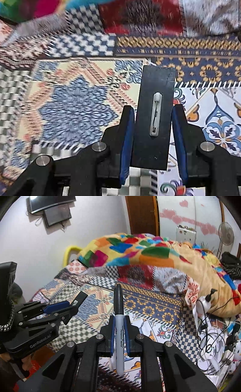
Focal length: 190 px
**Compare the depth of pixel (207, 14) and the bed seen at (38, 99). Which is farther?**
pixel (207, 14)

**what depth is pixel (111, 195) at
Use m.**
roughly 0.233 meters

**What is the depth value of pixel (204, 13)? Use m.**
roughly 0.376 meters

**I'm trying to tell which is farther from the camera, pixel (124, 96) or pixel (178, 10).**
pixel (178, 10)

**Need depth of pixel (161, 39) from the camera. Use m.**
roughly 0.359 meters

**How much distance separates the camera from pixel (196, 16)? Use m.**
roughly 0.381 meters

